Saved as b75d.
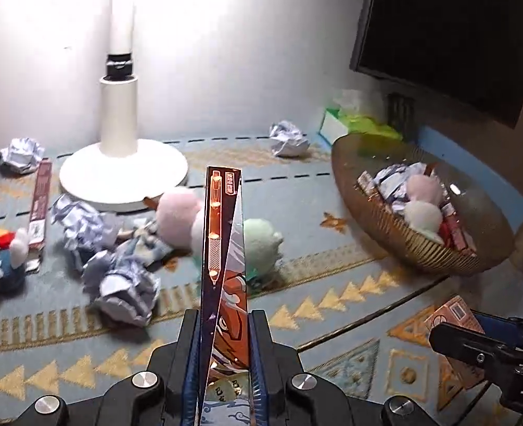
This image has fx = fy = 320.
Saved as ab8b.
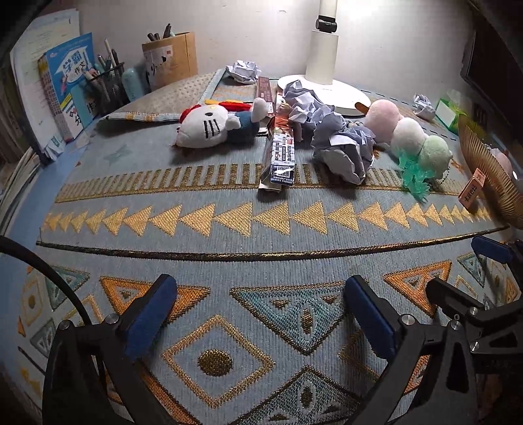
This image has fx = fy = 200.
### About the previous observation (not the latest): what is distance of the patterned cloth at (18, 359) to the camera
160mm

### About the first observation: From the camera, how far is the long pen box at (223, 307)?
105mm

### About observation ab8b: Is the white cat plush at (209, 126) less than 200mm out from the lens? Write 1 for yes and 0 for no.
1

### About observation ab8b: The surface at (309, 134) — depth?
199mm

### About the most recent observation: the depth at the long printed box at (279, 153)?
156mm

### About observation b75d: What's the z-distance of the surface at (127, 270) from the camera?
204mm

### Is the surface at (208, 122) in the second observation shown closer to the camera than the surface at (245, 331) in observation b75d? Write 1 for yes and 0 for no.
0

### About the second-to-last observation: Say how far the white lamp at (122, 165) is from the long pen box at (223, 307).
308mm

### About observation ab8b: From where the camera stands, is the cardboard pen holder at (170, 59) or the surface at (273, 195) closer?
the surface at (273, 195)

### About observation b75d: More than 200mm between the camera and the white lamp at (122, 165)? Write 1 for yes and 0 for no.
1

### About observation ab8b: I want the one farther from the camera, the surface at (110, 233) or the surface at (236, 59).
the surface at (236, 59)

